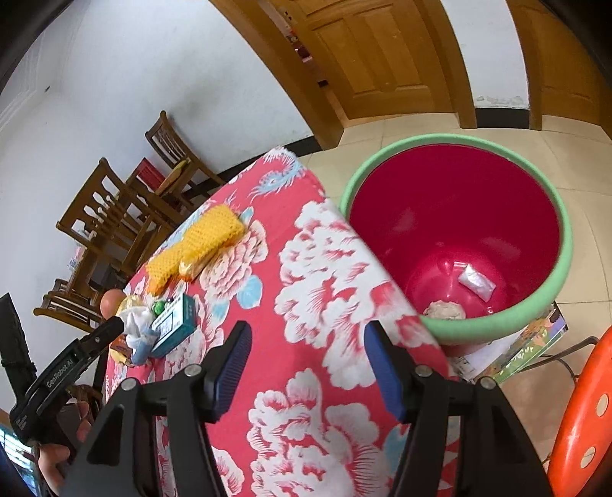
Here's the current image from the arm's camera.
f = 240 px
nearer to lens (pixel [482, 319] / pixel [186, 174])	pixel [482, 319]
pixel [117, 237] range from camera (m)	0.899
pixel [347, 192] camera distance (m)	0.251
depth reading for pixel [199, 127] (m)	1.431
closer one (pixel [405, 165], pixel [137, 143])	pixel [405, 165]
